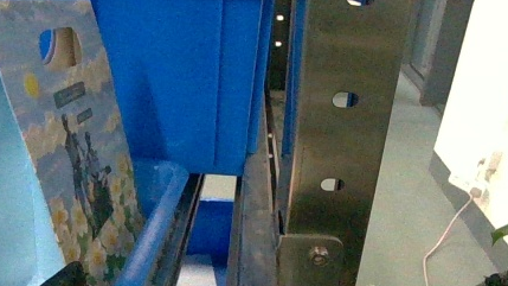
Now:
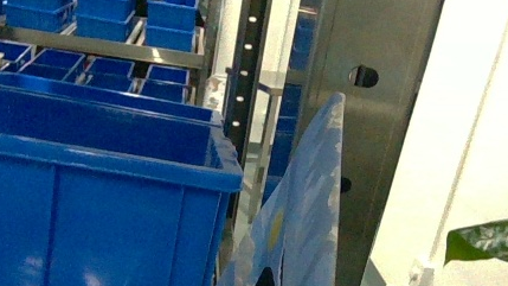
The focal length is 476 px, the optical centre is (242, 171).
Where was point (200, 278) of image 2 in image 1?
[248, 92]
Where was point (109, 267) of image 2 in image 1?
[157, 87]
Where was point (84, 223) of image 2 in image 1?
[127, 41]
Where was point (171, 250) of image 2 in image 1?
[216, 64]
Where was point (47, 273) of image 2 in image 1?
hidden
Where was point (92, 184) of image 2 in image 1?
out of view
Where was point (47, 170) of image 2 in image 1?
out of view
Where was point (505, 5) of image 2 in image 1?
out of view
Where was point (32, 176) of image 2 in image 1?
out of view
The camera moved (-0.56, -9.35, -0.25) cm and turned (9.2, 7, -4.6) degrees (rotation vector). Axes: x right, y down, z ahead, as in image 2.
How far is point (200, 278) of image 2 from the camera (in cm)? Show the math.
Same point in image 1: (248, 92)
Lens distortion: small
With the camera's turn undone = (248, 92) rotated by (-9.2, -7, 4.6) degrees = (193, 167)
Shift in y = 167 - 278 = -111 px
Pixels from centre = 167 - 171 = -4 px
Depth = (focal length * move down - pixels from centre * move ahead) / shift = (476 * (-9.35) - (-4) * (-0.25)) / (-111) = (-4450.6 - 1) / (-111) = -4451.6 / (-111) = 40.1 cm
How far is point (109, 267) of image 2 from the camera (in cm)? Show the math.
Same point in image 1: (157, 87)
Lens distortion: small
With the camera's turn undone = (157, 87) rotated by (-9.2, -7, 4.6) degrees = (101, 154)
Shift in y = 154 - 267 = -113 px
Pixels from centre = 154 - 171 = -17 px
Depth = (focal length * move down - pixels from centre * move ahead) / shift = (476 * (-9.35) - (-17) * (-0.25)) / (-113) = (-4450.6 - 4.25) / (-113) = -4454.85 / (-113) = 39.4 cm
